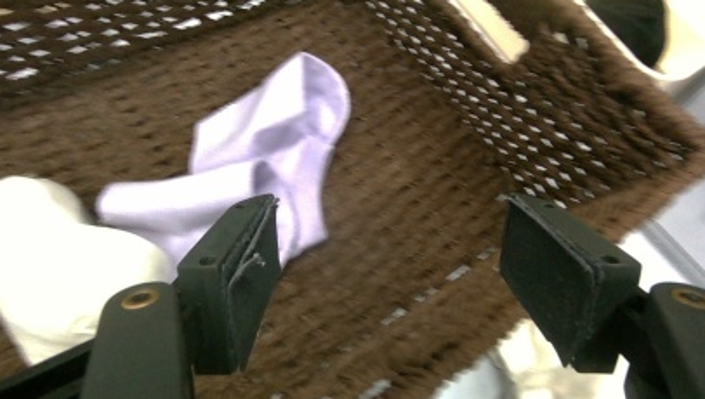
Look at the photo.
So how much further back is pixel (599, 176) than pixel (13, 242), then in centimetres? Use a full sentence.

Along the optical axis, pixel (599, 176) is offset behind pixel (13, 242) by 3.0 centimetres.

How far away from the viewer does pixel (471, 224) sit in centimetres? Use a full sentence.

Pixel (471, 224) is at a depth of 24.9 centimetres.

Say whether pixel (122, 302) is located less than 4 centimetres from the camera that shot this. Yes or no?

no

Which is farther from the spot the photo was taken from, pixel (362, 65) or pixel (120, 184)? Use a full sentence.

Measured from the camera, the farther of pixel (362, 65) and pixel (120, 184) is pixel (362, 65).

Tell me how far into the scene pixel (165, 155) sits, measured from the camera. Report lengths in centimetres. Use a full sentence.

The depth of pixel (165, 155) is 23.9 centimetres.

